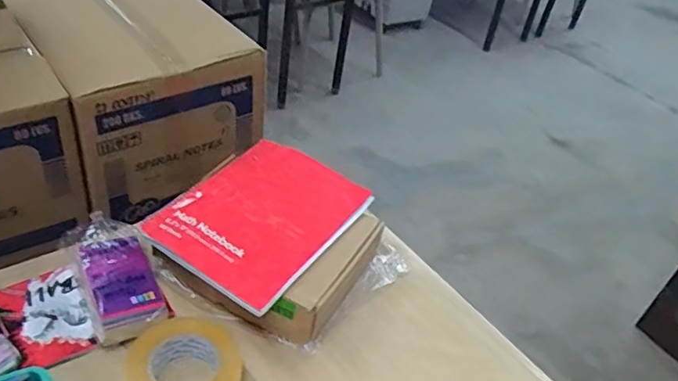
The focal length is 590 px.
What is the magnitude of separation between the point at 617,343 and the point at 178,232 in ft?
6.649

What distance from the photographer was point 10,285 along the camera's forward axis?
0.784 metres

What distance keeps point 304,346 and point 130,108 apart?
0.483 m

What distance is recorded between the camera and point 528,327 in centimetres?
241.5

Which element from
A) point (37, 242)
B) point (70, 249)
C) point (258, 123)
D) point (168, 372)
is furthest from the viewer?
point (258, 123)

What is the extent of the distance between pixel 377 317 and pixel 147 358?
1.065 feet

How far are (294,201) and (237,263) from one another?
0.147 meters

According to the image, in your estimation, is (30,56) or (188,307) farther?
(30,56)

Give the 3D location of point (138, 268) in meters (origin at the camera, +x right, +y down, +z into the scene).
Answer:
(-0.278, 0.108, 0.787)

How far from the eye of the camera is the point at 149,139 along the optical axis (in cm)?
100.9

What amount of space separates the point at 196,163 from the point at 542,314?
6.072ft

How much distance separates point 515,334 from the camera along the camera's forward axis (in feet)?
7.805

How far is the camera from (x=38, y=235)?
3.219ft

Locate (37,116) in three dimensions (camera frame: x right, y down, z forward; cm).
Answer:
(-44.8, -11.1, 84.0)

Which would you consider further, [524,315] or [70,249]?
[524,315]

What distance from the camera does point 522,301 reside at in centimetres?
253.0

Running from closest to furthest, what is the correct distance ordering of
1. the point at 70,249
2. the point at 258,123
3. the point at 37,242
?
the point at 70,249 → the point at 37,242 → the point at 258,123

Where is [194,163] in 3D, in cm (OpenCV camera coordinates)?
(-28.0, -5.2, 111.8)

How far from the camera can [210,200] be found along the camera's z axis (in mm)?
867

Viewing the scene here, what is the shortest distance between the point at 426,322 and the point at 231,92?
1.757 ft

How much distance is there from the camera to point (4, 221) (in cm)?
92.3

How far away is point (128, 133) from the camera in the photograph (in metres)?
0.965
